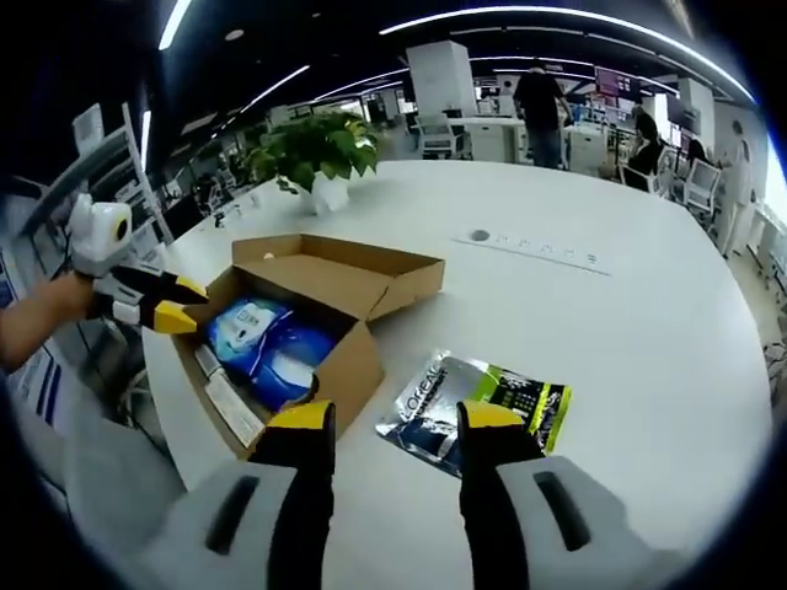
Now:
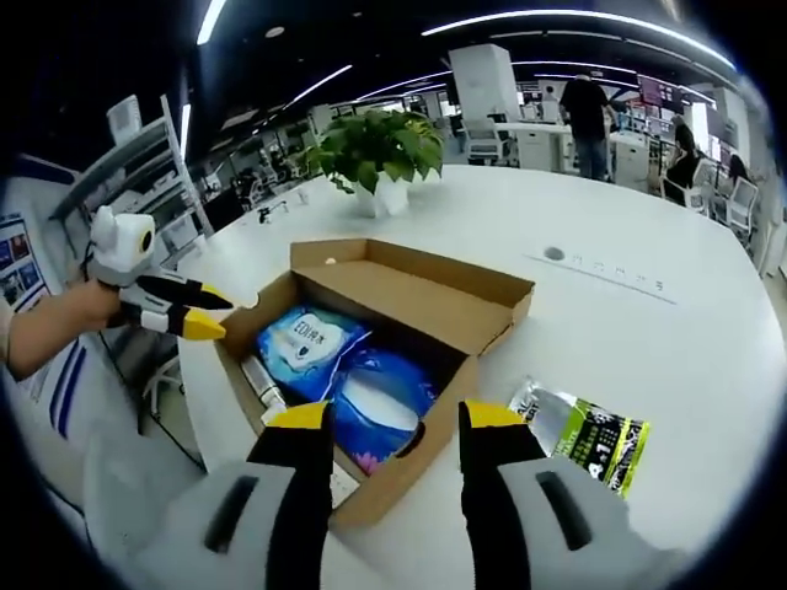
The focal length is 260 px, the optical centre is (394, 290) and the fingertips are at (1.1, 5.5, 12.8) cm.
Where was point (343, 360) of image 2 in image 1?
[269, 336]
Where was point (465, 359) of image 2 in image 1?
[355, 323]
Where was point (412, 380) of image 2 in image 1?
[321, 347]
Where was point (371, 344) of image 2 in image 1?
[294, 322]
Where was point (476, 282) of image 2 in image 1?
[382, 261]
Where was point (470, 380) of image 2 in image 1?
[364, 342]
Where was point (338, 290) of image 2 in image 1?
[269, 278]
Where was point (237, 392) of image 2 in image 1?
[190, 376]
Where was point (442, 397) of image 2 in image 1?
[331, 355]
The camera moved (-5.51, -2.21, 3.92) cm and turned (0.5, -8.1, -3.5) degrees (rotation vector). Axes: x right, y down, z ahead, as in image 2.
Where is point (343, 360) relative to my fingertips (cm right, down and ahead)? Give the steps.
In image 1: (269, 336)
Lens distortion: too large to triangulate
Depth by eye ≈ 24.7 cm
Right of the camera ≈ -5.0 cm
Down from the camera ≈ 6.9 cm
Offset = (right, down, depth) - fingertips = (-5.0, 6.9, 24.7) - (1.1, 5.5, 12.8) = (-6.1, 1.4, 11.9) cm
If I closed now, would that point be between the fingertips? no
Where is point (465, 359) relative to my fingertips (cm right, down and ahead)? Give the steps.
In image 1: (355, 323)
Lens distortion: small
Corrected for the turn = (355, 323) rotated by (-0.5, 8.1, 3.5) degrees = (390, 324)
Shift in x = 390 - 465 = -75 px
Pixels from centre = 390 - 394 = -4 px
Depth = (focal length × move right - pixels from centre × move ahead) / shift = (260 × (-5.51) - (-4) × 3.92) / (-75) = (-1432.6 - (-15.68)) / (-75) = -1416.92 / (-75) = 18.9 cm
Right of the camera ≈ 5.4 cm
Down from the camera ≈ 5.2 cm
Offset = (right, down, depth) - fingertips = (5.4, 5.2, 18.9) - (1.1, 5.5, 12.8) = (4.3, -0.3, 6.1) cm
If I closed now, would that point be between the fingertips? no
